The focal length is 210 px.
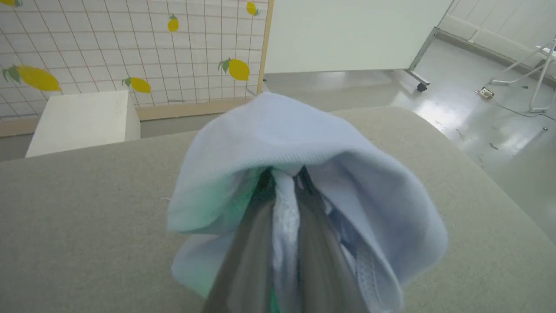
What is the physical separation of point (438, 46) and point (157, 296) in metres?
3.073

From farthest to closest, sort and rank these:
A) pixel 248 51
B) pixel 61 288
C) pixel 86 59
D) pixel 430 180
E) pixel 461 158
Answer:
pixel 248 51 > pixel 86 59 > pixel 461 158 > pixel 430 180 > pixel 61 288

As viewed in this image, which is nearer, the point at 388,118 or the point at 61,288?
the point at 61,288

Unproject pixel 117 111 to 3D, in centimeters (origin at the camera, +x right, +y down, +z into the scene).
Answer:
(-48.2, -11.3, 62.5)

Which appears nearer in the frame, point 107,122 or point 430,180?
point 430,180

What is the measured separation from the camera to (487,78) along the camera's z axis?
1.908 metres

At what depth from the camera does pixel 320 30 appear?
102.0 cm

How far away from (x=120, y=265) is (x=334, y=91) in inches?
49.18

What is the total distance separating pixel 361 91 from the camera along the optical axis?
4.319 feet

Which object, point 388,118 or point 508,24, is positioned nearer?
point 388,118

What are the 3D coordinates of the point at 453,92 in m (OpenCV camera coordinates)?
(1.338, -0.429, 1.559)

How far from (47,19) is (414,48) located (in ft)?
5.815

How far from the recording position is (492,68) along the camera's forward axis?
2094 millimetres

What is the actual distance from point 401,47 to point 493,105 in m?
0.964

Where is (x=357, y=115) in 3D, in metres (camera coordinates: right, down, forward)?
(0.181, -0.075, 0.475)

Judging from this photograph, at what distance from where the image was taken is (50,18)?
1.591 ft

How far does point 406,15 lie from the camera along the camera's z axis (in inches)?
45.01

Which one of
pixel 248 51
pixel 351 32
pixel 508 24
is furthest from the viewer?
pixel 508 24

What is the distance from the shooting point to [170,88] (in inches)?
29.57

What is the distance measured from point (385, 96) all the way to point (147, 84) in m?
1.296

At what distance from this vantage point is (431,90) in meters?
1.504

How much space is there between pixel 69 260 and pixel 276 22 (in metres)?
0.991

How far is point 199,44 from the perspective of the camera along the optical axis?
681 millimetres
